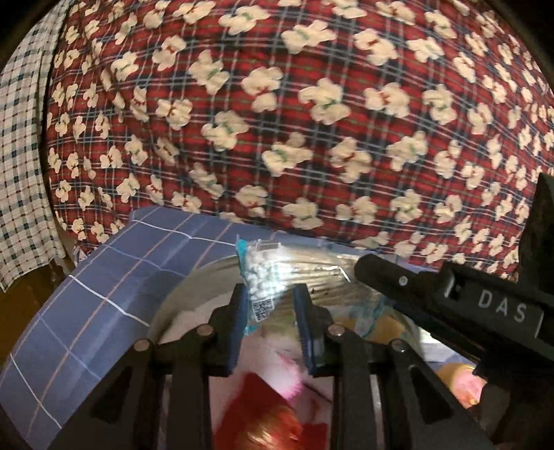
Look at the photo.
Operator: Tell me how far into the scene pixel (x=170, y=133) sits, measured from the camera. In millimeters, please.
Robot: 319 millimeters
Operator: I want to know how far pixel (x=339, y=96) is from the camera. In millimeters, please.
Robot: 250 millimeters
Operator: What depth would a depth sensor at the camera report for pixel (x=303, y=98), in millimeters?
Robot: 261 millimeters
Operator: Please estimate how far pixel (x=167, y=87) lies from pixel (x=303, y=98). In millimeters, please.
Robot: 234 millimeters
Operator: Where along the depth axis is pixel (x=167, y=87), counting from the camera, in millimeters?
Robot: 267 millimeters
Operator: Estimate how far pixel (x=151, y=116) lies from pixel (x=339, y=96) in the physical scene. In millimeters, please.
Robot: 324 millimeters
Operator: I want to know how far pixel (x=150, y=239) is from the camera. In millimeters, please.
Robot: 332 millimeters
